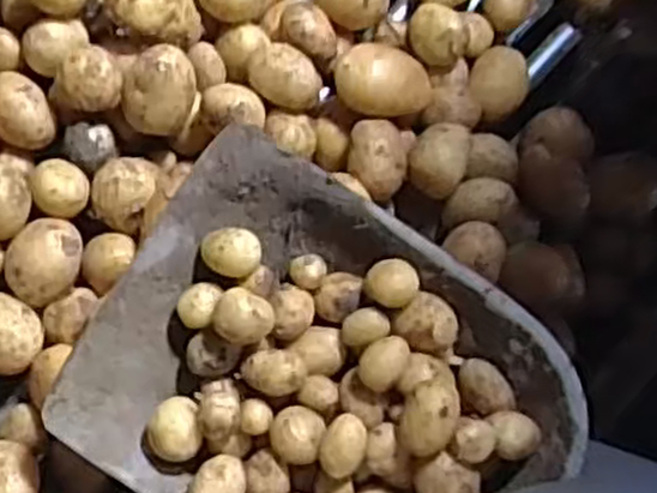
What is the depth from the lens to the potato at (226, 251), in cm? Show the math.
Opposite edges: (199, 253), (262, 253)
Actual span across the line of sight ≈ 3.2 cm
Span in the image = 262 − 199 = 63 px
Focal length ≈ 910 px
Distance = focal length × actual span / span in the image = 910 × 3.2 / 63 = 46.2 cm
